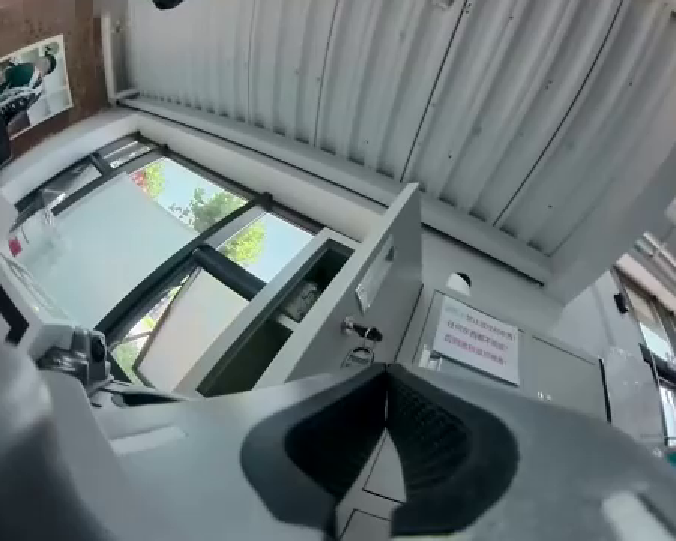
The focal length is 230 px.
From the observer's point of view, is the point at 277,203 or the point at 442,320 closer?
the point at 442,320

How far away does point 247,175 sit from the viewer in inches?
69.87

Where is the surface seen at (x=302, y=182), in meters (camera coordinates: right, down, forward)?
(-0.256, -0.597, 1.520)

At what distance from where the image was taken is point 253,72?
1.433 meters

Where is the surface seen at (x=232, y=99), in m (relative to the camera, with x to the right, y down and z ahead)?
(-1.023, -1.481, 1.710)

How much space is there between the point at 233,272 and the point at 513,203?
1742 mm

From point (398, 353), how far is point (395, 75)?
4.646ft

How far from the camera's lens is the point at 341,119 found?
4.505ft

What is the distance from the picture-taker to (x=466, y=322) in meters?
0.449

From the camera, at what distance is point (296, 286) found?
0.533 metres

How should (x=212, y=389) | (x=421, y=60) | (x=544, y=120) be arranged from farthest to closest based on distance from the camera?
(x=421, y=60)
(x=544, y=120)
(x=212, y=389)

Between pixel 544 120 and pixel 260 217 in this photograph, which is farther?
pixel 260 217

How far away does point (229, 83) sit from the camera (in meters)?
1.607

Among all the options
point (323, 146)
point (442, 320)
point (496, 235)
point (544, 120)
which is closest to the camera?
point (442, 320)

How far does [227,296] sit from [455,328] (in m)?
1.291

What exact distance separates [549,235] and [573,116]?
0.779m

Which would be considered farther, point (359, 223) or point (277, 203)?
point (277, 203)

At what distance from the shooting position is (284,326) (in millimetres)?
478

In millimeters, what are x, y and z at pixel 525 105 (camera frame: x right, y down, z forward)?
(931, -861, 747)

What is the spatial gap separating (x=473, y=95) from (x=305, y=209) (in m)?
1.331

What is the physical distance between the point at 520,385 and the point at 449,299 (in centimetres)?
25.0

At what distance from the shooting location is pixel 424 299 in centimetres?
48.2

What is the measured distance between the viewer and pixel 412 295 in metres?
0.439
